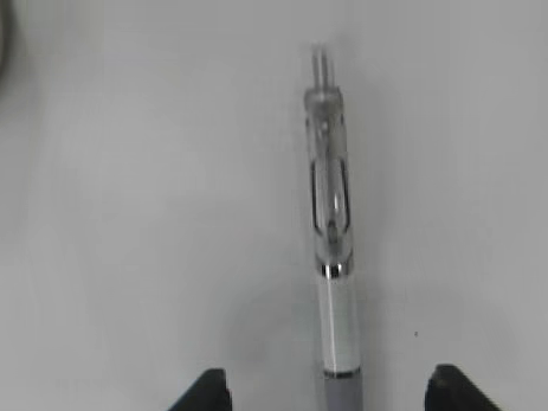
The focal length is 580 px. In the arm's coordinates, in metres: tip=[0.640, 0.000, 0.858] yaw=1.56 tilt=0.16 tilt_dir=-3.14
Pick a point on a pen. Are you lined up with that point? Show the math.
Pen: pixel (324, 123)
Spot straight below the gripper: (322, 297)
Error right in the image ≈ 0.000 m
Error up in the image ≈ 0.051 m
Image right, in the arm's axes = (cos(yaw), sin(yaw)) = (cos(1.56), sin(1.56)) = (0.011, 1.000)
Image up, in the arm's axes = (-sin(yaw), cos(yaw)) = (-1.000, 0.011)
Move = error right · image right + error up · image up = 0.000 · (0.011, 1.000) + 0.051 · (-1.000, 0.011) = (-0.051, 0.001) m
New position = tip + move = (0.640, 0.000) + (-0.051, 0.001) = (0.589, 0.001) m
Distance to move = √((-0.051)² + 0.001²) = 0.051 m
Lined up (within 0.02 m)? 0.051 ≥ 0.02, so no
